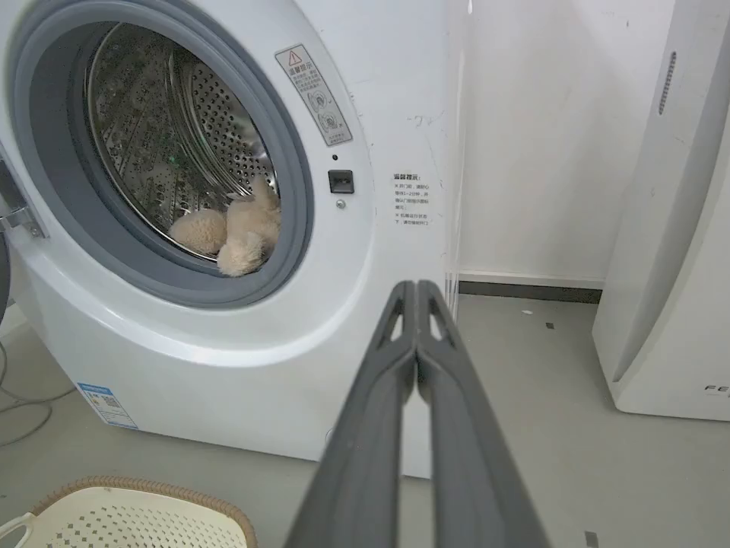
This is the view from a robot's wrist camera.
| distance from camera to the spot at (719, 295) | 43.6 centimetres |
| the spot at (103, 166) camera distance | 52.6 centimetres |
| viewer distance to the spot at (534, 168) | 75.6 centimetres |
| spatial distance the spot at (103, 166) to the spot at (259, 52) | 33.8 centimetres |
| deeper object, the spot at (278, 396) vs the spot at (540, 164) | The spot at (540, 164) |
